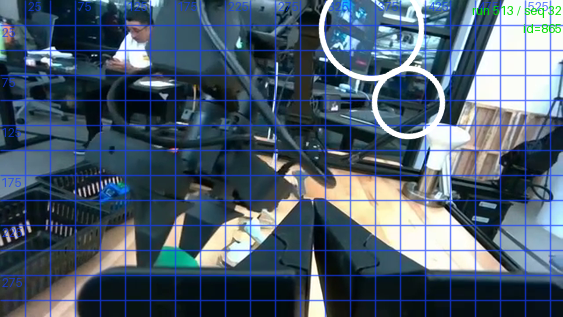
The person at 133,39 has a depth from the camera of 7 feet.
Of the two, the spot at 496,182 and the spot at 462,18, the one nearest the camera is the spot at 496,182.
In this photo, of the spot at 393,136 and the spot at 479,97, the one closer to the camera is the spot at 393,136.
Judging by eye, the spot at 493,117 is 10 feet from the camera.
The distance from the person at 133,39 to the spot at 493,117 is 12 feet.
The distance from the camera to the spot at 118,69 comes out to 6 feet.
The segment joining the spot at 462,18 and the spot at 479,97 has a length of 3 feet.
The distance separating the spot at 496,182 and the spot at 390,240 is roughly 2 feet.
